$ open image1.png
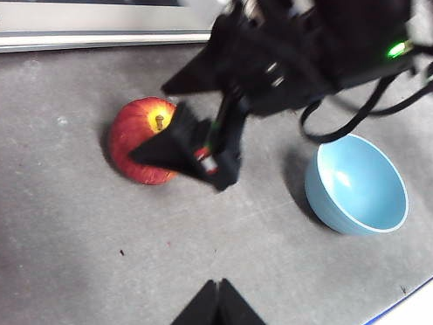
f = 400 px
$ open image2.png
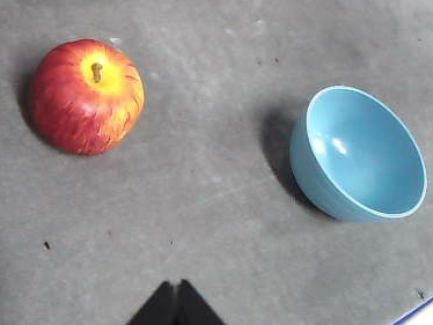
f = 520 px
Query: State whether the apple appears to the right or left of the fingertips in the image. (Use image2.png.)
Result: Left.
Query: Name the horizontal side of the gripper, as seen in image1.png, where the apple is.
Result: Left.
